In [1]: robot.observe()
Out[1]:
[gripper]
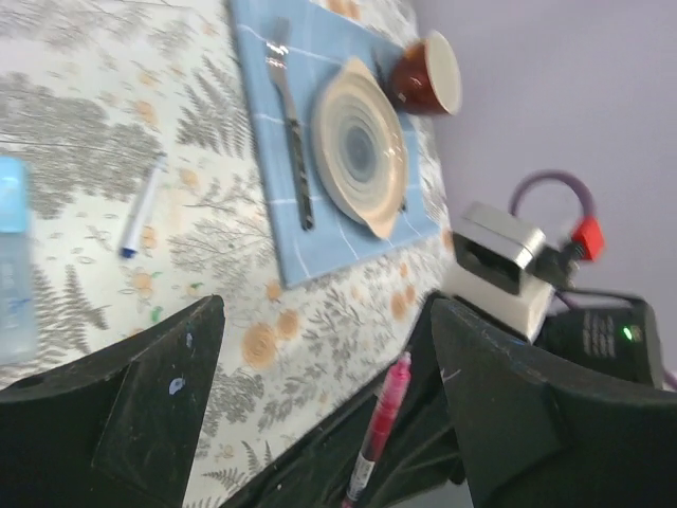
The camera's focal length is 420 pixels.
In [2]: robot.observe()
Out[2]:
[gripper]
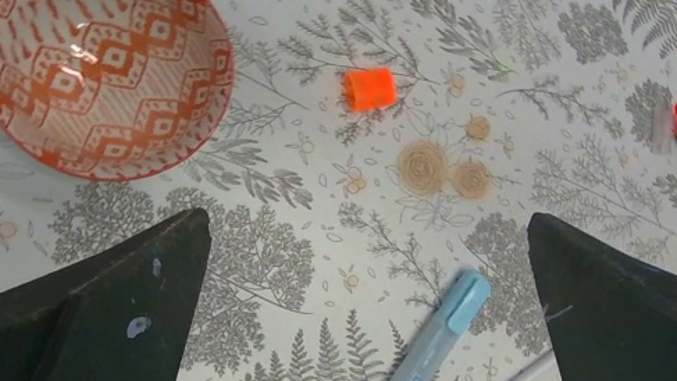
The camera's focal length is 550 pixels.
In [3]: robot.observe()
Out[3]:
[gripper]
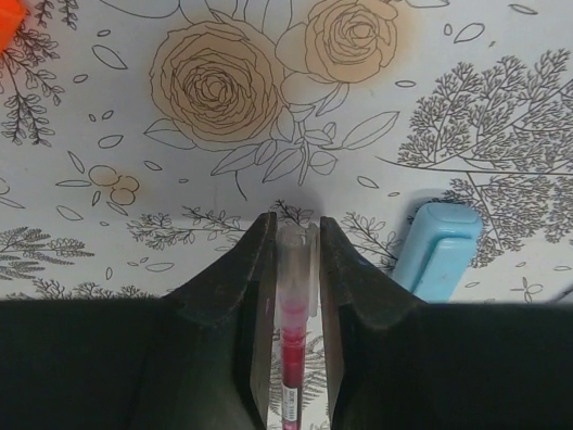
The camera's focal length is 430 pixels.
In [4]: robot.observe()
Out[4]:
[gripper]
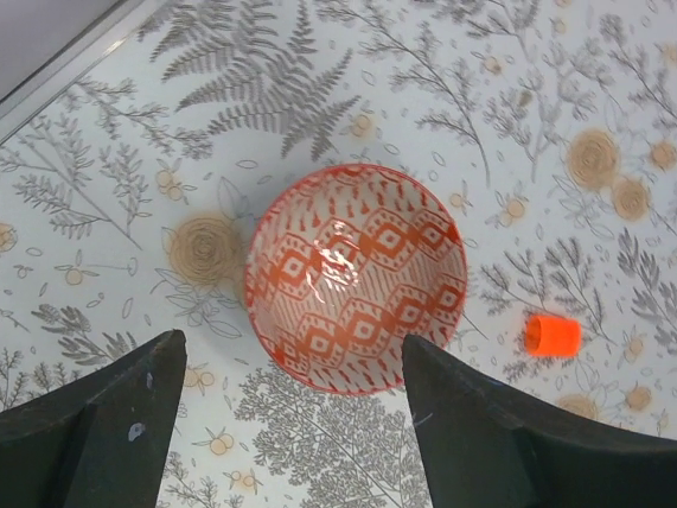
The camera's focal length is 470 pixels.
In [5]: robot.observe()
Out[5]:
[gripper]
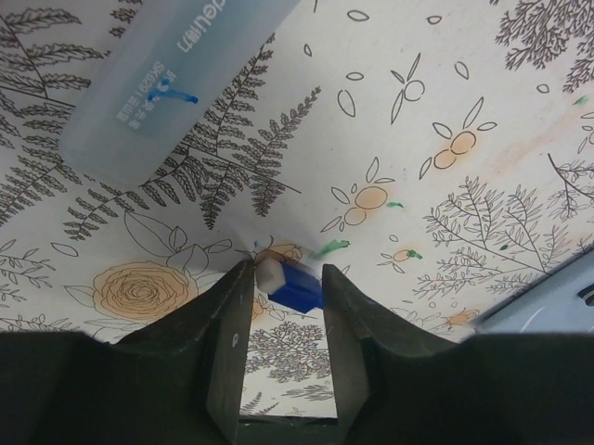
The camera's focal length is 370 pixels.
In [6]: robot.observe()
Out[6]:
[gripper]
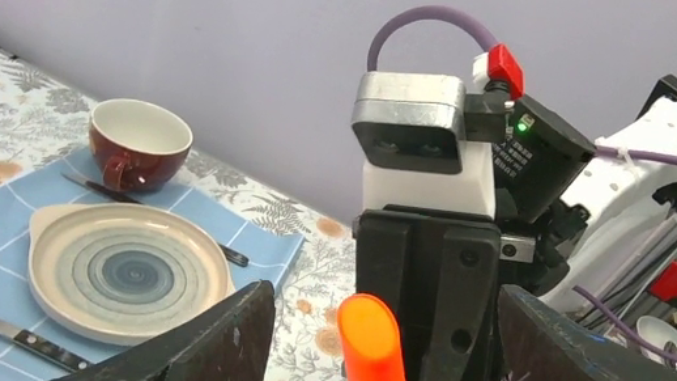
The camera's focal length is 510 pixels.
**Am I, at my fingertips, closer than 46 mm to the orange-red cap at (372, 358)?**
yes

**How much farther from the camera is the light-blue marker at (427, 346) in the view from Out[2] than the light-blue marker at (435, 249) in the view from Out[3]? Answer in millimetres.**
224 mm

